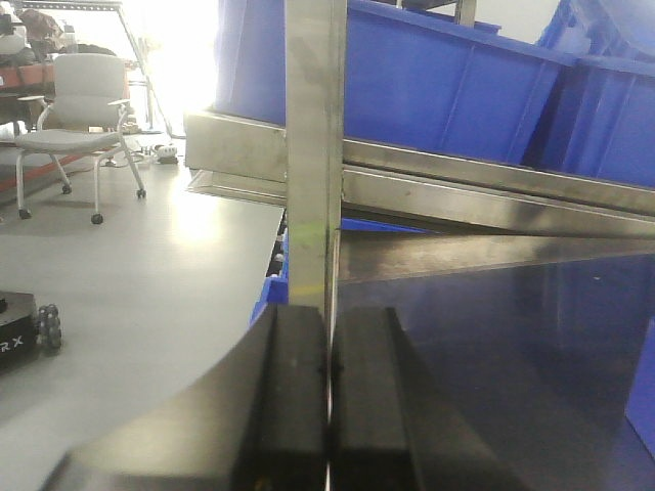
* **lens-to-point (624, 32) distance:** 623 mm
* **closer one (point (222, 457), point (248, 31)):** point (222, 457)
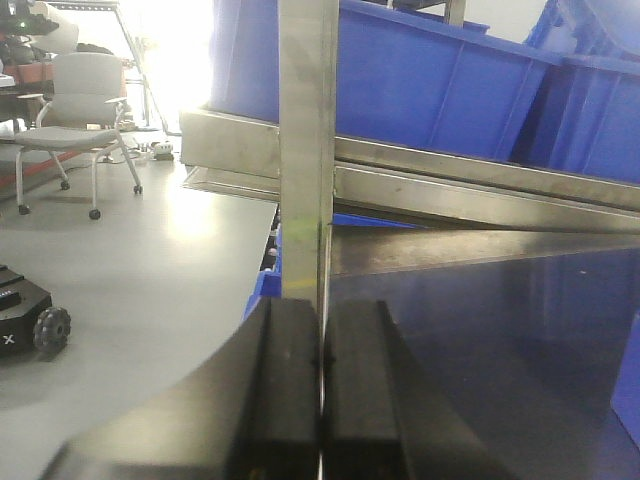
* **lens-to-point (325, 436) distance:** 75 mm
* **closer one (point (291, 416), point (637, 101)):** point (291, 416)
